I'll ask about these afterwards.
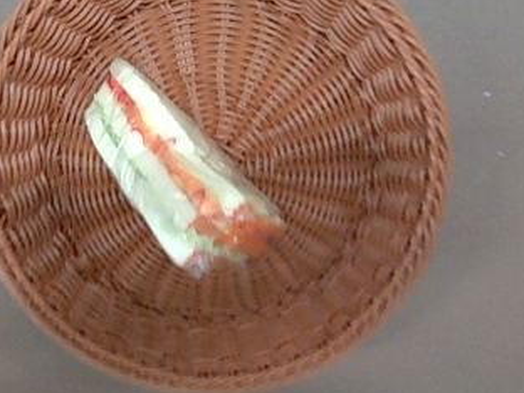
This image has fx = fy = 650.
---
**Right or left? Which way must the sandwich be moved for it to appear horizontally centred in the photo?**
right

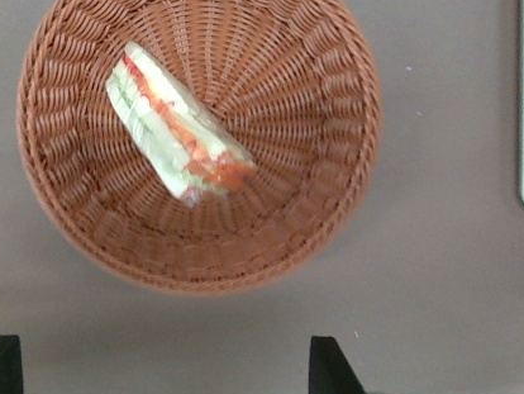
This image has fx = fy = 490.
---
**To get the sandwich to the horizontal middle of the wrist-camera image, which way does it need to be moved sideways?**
right

